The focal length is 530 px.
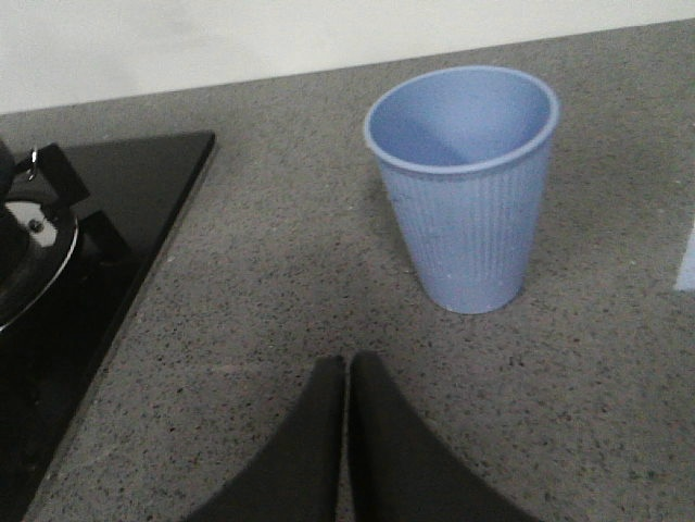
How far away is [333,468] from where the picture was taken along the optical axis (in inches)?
2.95

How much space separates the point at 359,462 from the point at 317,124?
40.0 cm

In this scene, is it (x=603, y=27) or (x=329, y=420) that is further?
(x=603, y=27)

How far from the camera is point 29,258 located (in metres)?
0.374

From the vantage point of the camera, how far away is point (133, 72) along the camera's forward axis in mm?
560

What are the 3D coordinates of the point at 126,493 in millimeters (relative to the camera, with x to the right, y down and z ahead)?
(-105, 113, 250)

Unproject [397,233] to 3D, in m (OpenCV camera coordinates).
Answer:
(0.030, -0.011, 0.340)

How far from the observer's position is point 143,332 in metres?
0.322

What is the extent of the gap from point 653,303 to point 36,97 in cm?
62.6

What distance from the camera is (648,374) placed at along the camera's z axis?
0.794 feet

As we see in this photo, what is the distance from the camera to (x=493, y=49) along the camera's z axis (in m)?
0.483

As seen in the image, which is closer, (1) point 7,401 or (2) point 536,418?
(2) point 536,418

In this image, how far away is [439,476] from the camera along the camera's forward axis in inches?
2.64

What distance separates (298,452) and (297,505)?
12 mm

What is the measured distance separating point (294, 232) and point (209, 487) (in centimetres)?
17.0

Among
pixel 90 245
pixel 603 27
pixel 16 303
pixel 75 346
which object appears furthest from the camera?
pixel 603 27

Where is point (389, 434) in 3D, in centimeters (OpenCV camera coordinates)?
(0.5, 2.7, 7.8)

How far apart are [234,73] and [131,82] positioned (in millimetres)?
113

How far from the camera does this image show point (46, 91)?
58.7 centimetres

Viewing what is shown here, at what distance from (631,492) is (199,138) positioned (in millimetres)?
400

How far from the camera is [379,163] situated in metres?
0.227

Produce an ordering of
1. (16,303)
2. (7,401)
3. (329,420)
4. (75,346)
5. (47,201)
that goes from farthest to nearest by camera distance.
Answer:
(47,201) > (16,303) > (75,346) > (7,401) > (329,420)

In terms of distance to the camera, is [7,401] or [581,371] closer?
[581,371]
